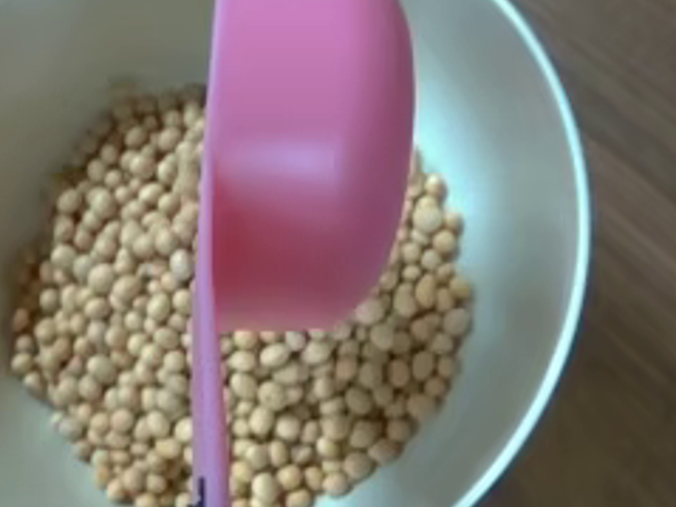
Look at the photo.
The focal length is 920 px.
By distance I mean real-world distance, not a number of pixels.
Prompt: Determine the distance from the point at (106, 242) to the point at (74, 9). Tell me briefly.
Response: Looks like 63 mm.

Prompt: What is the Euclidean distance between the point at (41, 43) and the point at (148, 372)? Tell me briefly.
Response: Best guess: 92 mm.

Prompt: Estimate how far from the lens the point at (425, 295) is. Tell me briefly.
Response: Looks like 245 mm.

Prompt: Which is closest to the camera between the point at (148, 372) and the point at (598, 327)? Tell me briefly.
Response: The point at (148, 372).

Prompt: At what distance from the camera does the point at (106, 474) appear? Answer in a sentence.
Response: I'd estimate 236 mm.

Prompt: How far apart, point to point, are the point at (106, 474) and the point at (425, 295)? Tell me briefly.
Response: Approximately 96 mm.

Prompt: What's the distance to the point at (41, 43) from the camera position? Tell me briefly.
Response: About 238 mm.

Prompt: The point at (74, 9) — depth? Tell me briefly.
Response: 236 mm.

